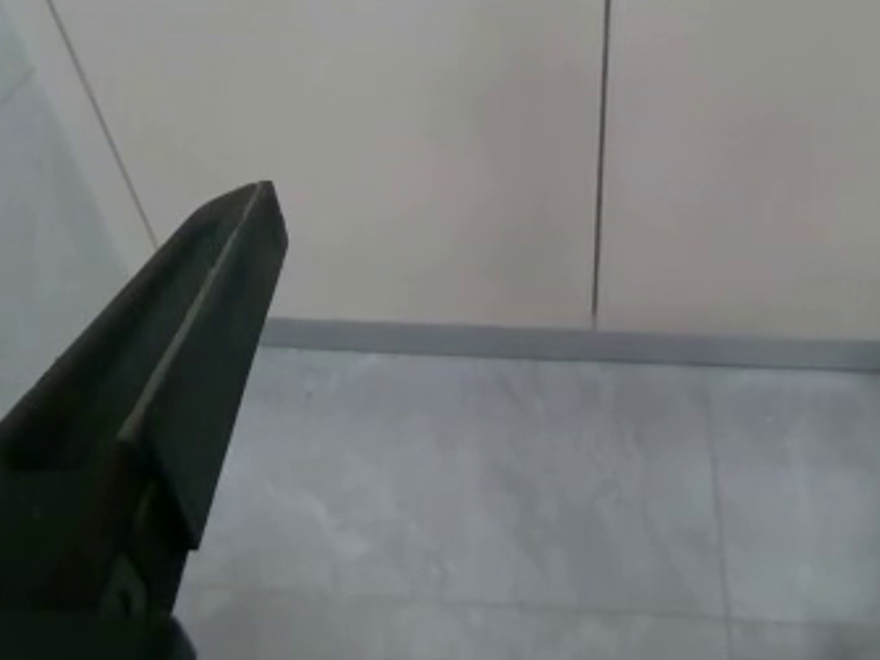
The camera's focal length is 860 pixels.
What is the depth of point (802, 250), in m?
0.767
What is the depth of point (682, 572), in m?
0.808
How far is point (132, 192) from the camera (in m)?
0.759
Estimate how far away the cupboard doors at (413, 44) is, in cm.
65.7
